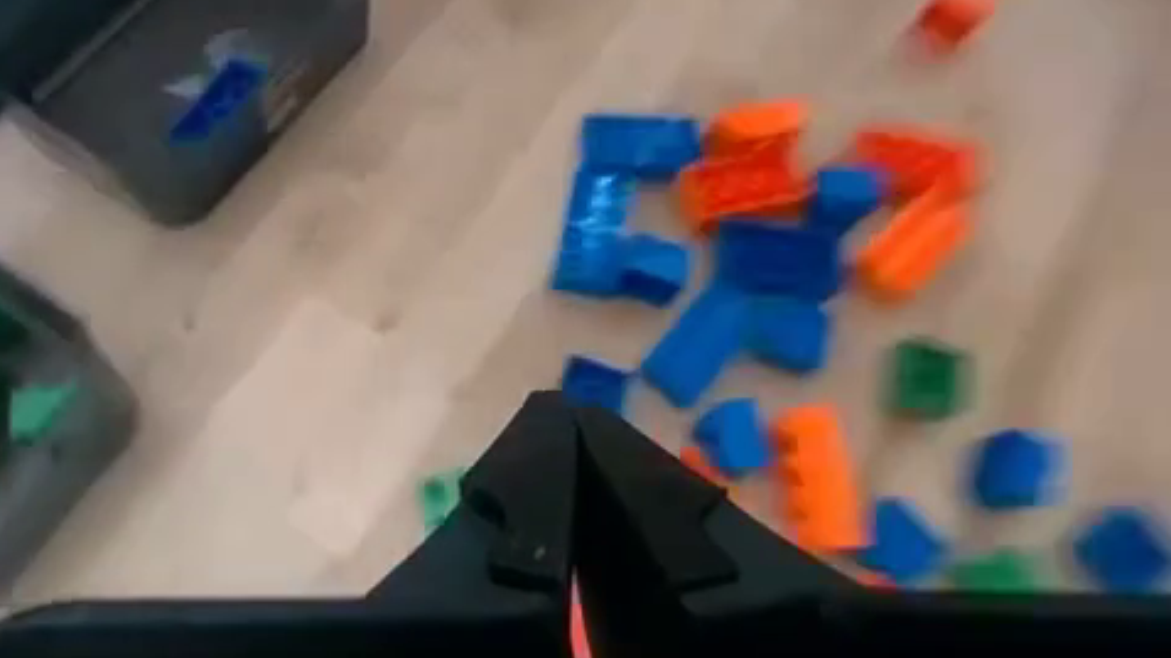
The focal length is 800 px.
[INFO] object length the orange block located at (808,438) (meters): 0.065
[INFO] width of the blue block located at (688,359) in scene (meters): 0.032
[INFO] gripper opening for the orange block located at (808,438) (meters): 0.030
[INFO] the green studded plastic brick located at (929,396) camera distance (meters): 0.394
